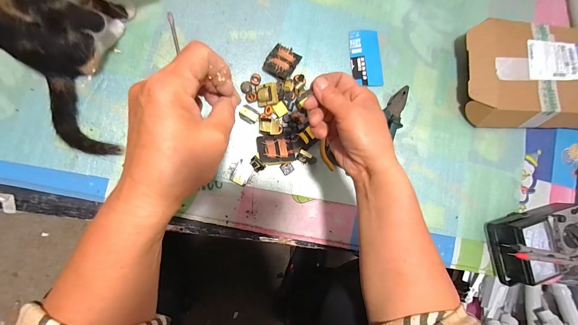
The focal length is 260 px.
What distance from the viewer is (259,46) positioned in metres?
0.466

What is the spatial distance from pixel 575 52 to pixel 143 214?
2.509 ft

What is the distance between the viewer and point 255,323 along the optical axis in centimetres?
69.8

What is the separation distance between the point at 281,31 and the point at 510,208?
0.564 meters

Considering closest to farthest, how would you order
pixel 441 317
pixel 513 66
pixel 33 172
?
pixel 441 317 < pixel 33 172 < pixel 513 66

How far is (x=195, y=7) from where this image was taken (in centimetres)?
45.4

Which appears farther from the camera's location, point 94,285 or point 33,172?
point 33,172

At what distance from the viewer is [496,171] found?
0.513 metres

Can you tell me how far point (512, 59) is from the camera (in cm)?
47.8

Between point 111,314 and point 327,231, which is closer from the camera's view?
point 111,314

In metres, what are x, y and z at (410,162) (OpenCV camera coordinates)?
(0.229, 0.000, 0.491)

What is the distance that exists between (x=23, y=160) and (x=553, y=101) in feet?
2.952

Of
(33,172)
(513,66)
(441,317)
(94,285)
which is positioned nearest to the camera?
(94,285)

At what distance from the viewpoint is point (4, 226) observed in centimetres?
64.4

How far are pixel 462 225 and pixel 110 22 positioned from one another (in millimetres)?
707

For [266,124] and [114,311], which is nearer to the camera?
[114,311]

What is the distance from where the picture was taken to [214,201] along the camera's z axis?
0.435m

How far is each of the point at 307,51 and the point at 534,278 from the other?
58.2 centimetres

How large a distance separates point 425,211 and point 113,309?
1.604 feet

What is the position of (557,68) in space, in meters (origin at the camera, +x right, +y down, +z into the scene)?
(0.511, -0.178, 0.495)

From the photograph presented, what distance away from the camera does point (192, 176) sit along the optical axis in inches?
7.23

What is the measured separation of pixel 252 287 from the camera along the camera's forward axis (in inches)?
28.28

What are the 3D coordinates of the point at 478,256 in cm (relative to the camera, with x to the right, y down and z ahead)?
(36.6, 18.2, 50.2)
